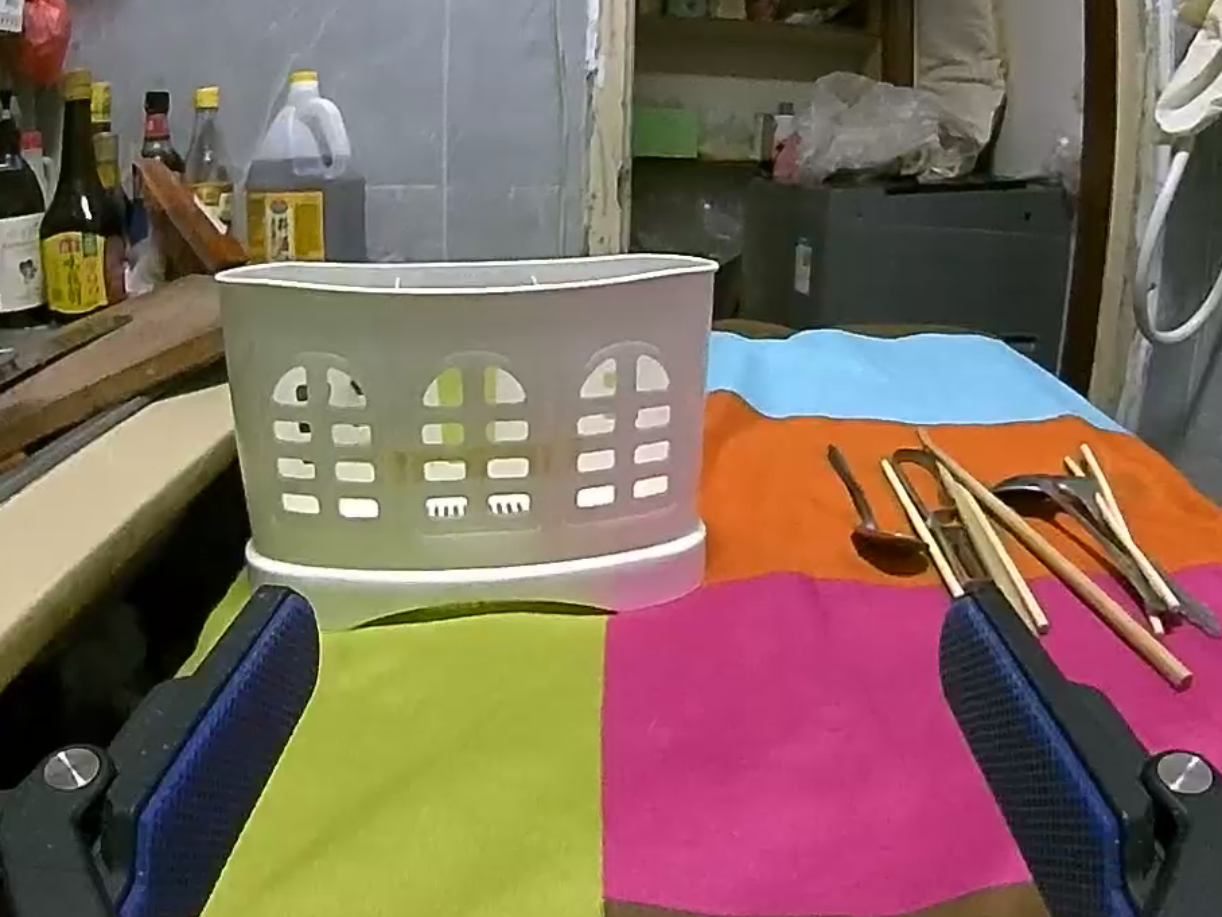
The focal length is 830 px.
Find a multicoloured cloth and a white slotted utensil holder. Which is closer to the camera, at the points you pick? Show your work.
Multicoloured cloth: at (779, 741), depth: about 23.0 cm
White slotted utensil holder: at (464, 419), depth: about 27.6 cm
Depths: 23.0 < 27.6
Answer: multicoloured cloth
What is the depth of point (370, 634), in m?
0.277
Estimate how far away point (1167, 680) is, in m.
0.237
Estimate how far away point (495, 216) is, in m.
0.921
